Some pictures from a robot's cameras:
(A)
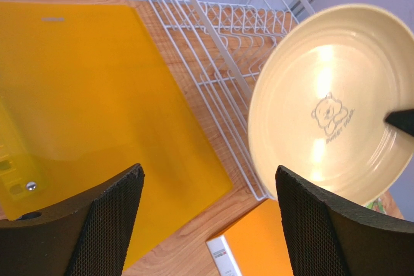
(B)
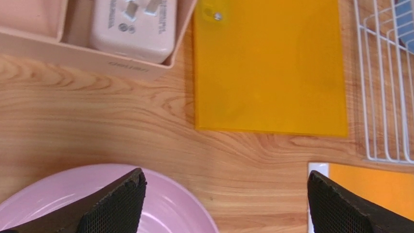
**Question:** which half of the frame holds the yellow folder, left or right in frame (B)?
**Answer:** Right.

